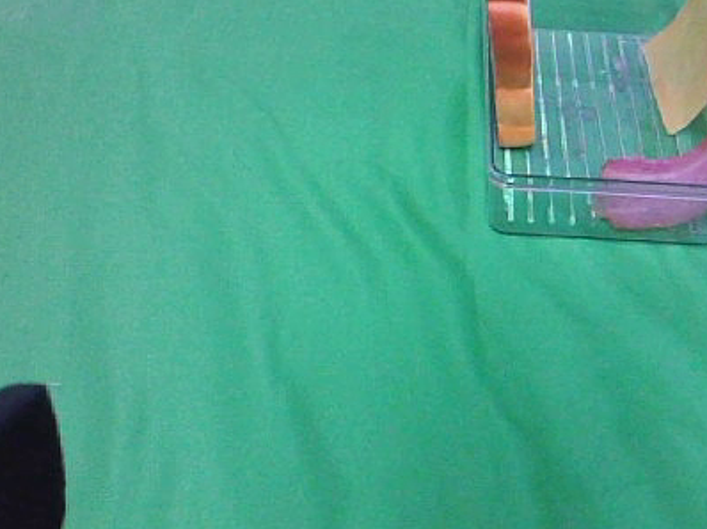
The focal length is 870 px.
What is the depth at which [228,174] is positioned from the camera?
0.48 metres

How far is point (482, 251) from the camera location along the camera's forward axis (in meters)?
0.45

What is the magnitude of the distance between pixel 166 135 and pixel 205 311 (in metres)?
0.12

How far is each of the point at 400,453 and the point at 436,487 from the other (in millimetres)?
21

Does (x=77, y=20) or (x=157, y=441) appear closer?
(x=157, y=441)

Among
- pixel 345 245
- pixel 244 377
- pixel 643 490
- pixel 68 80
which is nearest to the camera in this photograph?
pixel 643 490

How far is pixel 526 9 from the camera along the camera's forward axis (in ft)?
1.38

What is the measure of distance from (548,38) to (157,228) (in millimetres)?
276

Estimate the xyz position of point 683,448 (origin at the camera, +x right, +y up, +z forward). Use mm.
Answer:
(146, -81, 387)

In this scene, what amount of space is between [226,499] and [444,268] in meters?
0.15

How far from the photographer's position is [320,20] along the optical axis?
22.24 inches

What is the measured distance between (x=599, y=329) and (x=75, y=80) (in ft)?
1.10

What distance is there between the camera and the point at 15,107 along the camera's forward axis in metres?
0.52

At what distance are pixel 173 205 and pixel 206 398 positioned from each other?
118mm

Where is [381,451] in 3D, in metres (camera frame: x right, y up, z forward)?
(0.012, -0.081, 0.387)

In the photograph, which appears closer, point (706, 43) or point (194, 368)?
point (194, 368)

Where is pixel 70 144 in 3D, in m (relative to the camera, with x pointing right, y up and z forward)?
(-0.156, 0.067, 0.497)

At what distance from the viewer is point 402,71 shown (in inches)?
21.10

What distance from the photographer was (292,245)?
455 mm

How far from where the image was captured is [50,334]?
1.392 feet

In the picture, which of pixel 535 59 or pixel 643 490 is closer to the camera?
pixel 643 490

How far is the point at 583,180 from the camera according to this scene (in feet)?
1.43

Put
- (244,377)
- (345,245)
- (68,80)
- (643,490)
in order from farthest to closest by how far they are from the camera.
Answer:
(68,80) → (345,245) → (244,377) → (643,490)
